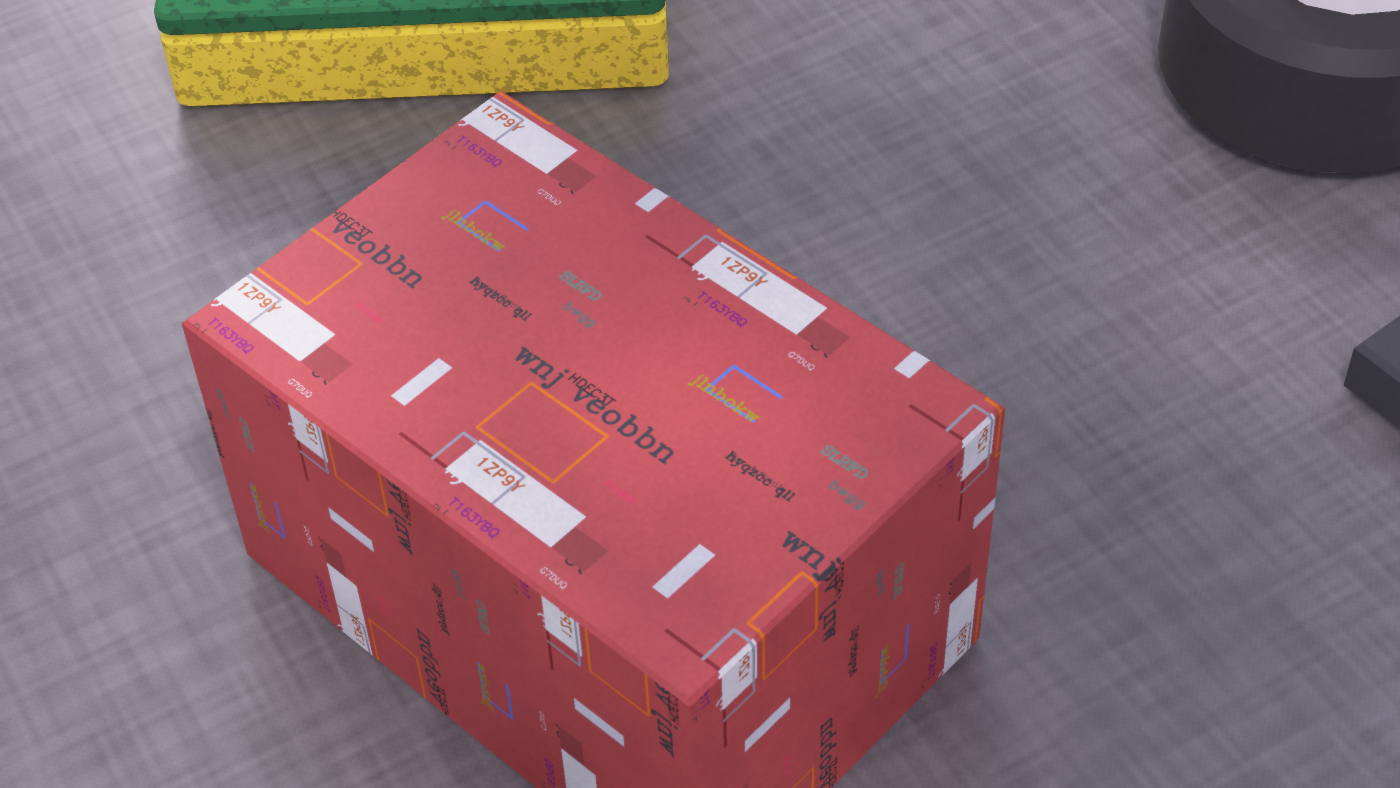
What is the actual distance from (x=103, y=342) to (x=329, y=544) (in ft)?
0.326

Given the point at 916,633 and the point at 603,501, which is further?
the point at 916,633

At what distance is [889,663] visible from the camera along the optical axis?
0.404 metres

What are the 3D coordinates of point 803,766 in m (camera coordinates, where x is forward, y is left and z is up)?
(0.398, -0.017, -0.062)

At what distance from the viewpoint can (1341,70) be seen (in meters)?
0.484

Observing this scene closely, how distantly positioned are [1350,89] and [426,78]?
0.197 metres

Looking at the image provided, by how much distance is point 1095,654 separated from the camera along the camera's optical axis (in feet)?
1.415

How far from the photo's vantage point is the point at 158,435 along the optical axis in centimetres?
47.0

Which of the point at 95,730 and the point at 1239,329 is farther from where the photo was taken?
the point at 1239,329

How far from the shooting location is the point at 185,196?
20.22 inches

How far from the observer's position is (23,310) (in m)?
0.493

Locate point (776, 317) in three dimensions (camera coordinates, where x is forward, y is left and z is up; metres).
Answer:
(0.396, -0.013, 0.013)

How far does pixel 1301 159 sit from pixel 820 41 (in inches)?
4.37

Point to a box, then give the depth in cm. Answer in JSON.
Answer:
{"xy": [600, 470], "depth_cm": 37.6}

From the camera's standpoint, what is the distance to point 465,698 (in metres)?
0.413

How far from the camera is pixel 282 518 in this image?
0.424 meters

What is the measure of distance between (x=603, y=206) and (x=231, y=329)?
6.7 cm

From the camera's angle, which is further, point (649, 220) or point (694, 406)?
point (649, 220)
